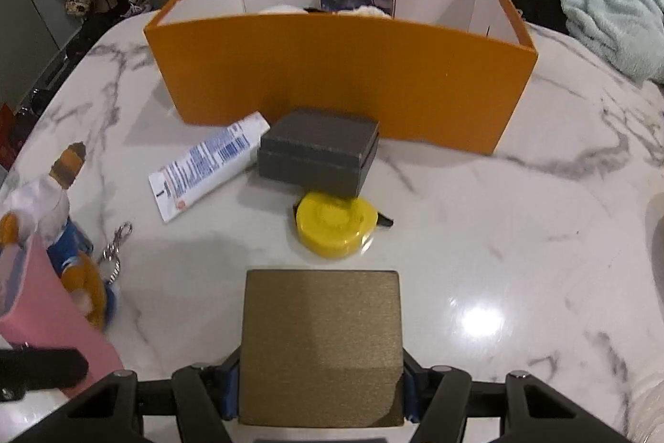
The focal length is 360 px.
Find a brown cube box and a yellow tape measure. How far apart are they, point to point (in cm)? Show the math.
Brown cube box: pixel (322, 346), depth ~ 11.3 cm
Yellow tape measure: pixel (334, 224), depth ~ 24.5 cm
Gap across the image ~ 5.6 cm
Depth gap = 24.5 - 11.3 = 13.2 cm
Total distance = sqrt(gap across the image**2 + depth gap**2) = sqrt(5.6**2 + 13.2**2) = 14.3 cm
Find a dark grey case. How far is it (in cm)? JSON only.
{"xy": [319, 152], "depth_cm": 22.7}
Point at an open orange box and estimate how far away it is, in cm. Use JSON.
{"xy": [343, 59], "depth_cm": 22.2}
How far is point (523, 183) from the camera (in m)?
0.27
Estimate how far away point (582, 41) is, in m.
0.37
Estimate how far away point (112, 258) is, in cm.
25.7
